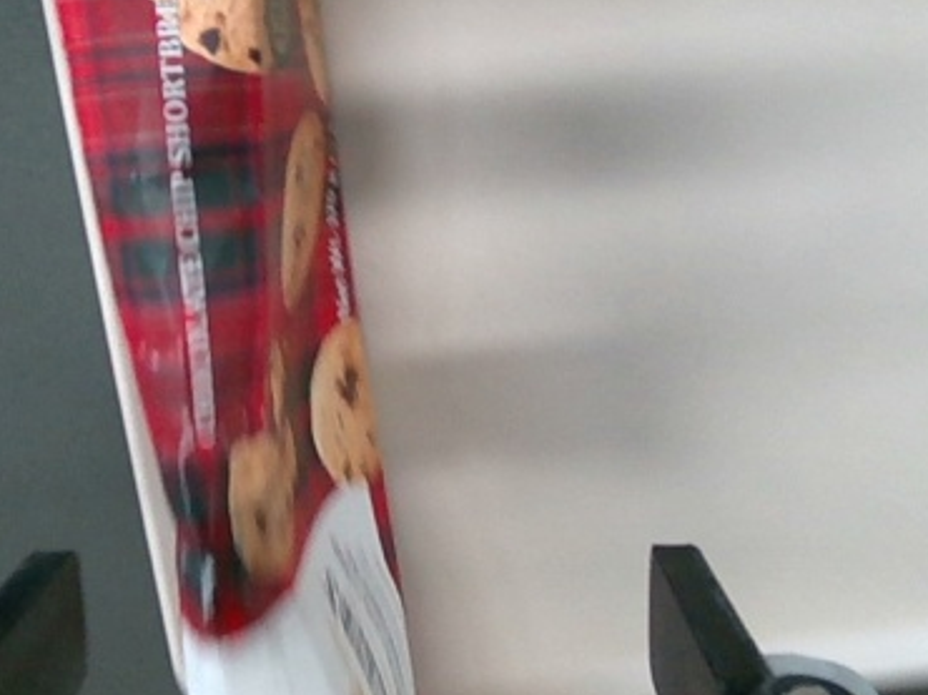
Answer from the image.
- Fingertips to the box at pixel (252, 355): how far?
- 0.053 m
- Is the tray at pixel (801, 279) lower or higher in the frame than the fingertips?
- higher
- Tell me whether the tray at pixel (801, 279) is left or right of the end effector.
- right
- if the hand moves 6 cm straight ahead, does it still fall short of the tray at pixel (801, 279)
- yes
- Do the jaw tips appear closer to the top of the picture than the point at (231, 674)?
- yes
